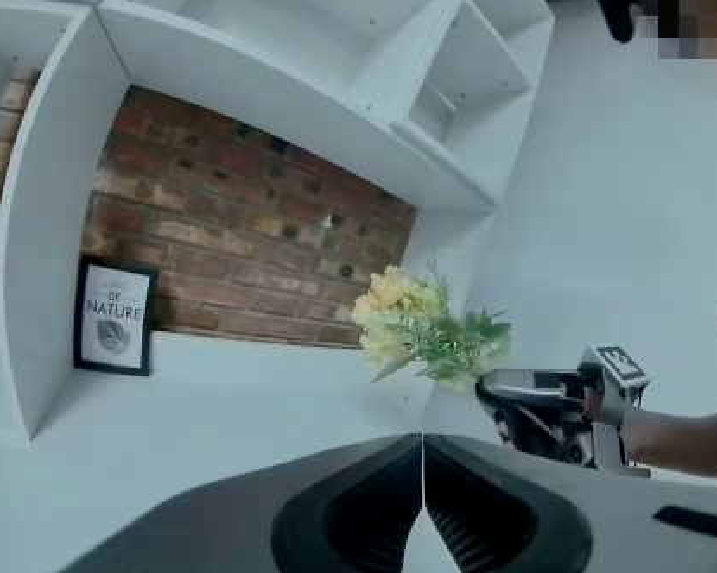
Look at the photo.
Farther one, the spot at pixel 532,226 or the spot at pixel 633,266?
a: the spot at pixel 532,226 b: the spot at pixel 633,266
Answer: a: the spot at pixel 532,226
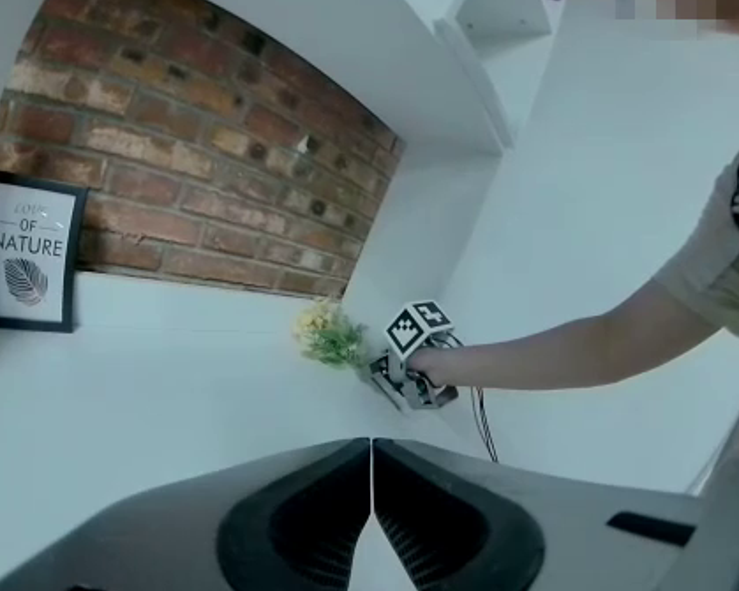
Farther one, the spot at pixel 164,120 or the spot at pixel 531,516?
a: the spot at pixel 531,516 b: the spot at pixel 164,120
Answer: b: the spot at pixel 164,120
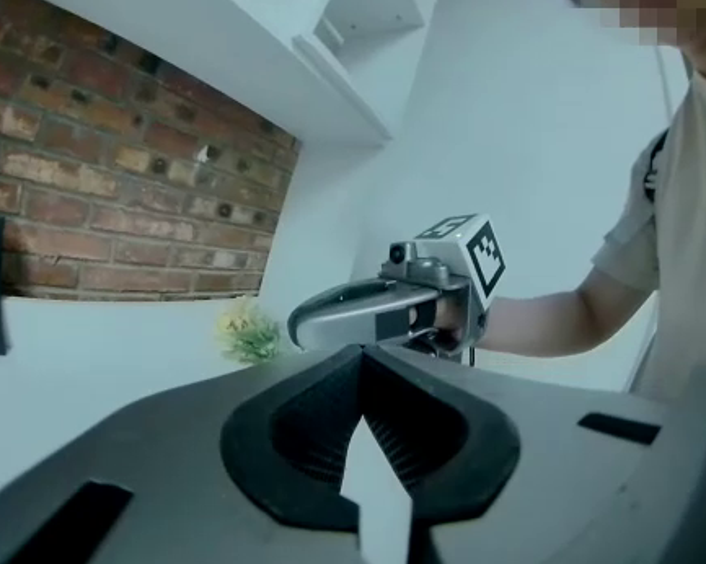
Farther one, the spot at pixel 457,67 or the spot at pixel 185,30?
a: the spot at pixel 457,67 b: the spot at pixel 185,30
Answer: a: the spot at pixel 457,67
